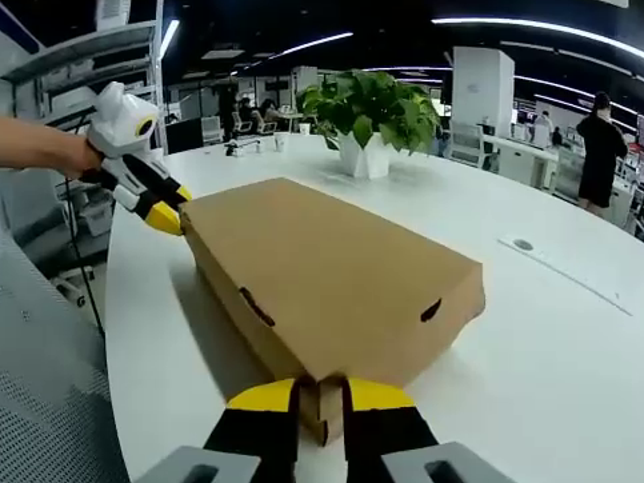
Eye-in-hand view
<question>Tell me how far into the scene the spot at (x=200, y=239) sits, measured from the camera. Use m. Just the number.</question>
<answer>0.22</answer>
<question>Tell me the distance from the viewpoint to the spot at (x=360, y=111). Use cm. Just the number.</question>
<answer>61</answer>
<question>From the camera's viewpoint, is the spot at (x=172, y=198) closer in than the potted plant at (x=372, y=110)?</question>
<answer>yes</answer>
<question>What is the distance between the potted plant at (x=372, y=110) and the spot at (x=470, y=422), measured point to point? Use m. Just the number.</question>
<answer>0.63</answer>
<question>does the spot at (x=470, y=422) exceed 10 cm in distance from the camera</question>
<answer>yes</answer>
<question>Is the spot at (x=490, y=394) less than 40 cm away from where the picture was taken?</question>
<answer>yes</answer>
